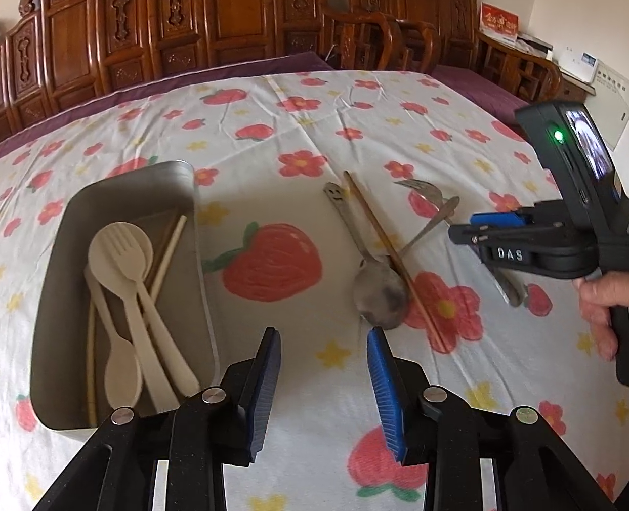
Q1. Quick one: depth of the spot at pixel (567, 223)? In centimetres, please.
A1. 14.9 centimetres.

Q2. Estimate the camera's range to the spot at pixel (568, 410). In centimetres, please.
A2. 15.6 centimetres.

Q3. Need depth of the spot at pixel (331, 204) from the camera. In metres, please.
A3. 0.290 metres.

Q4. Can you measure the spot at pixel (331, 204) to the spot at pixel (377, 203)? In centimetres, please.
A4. 4.5 centimetres.

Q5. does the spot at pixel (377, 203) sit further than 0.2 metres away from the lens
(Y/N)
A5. Y.

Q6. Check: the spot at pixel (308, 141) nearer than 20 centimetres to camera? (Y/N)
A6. N.

